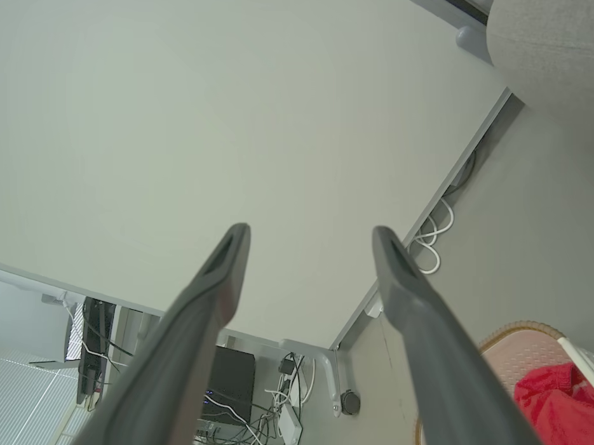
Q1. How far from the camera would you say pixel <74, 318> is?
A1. 104.4 cm

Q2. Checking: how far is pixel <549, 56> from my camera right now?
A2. 25.4 cm

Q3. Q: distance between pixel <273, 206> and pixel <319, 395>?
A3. 83.1 cm

